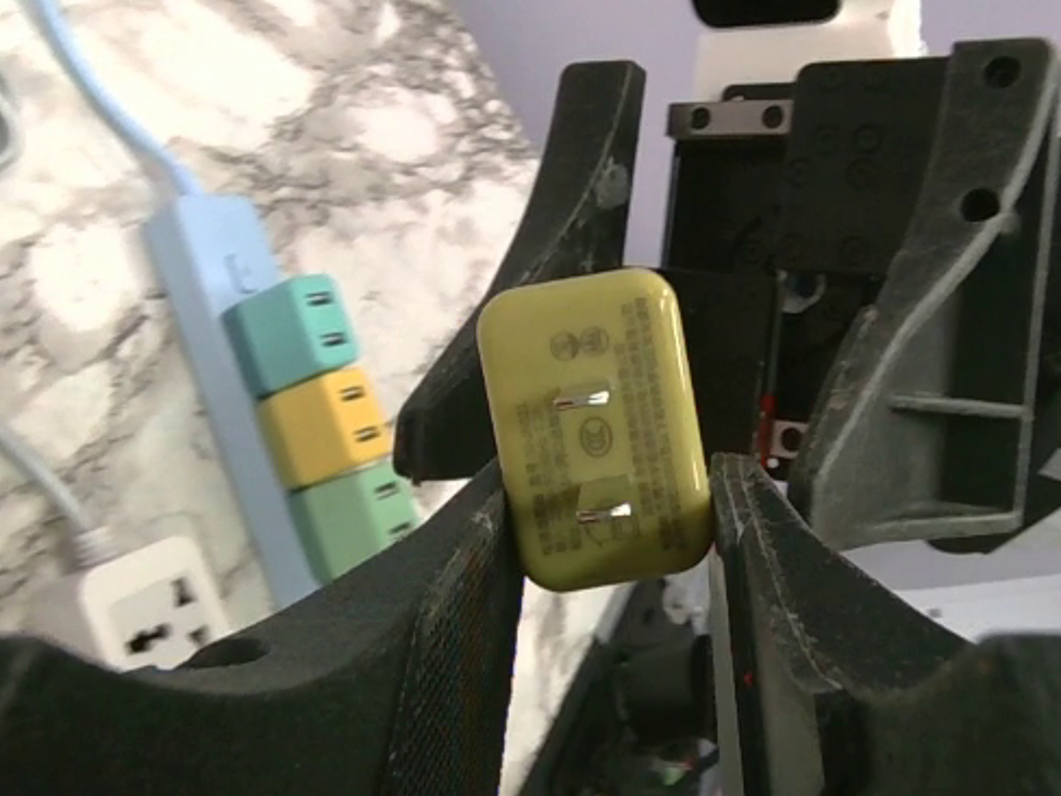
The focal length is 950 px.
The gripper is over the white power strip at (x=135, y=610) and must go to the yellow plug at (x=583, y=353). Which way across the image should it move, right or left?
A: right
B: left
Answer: A: right
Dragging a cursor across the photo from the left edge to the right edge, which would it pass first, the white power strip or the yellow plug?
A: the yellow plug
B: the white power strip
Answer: B: the white power strip
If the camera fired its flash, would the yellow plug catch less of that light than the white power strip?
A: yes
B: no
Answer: B: no
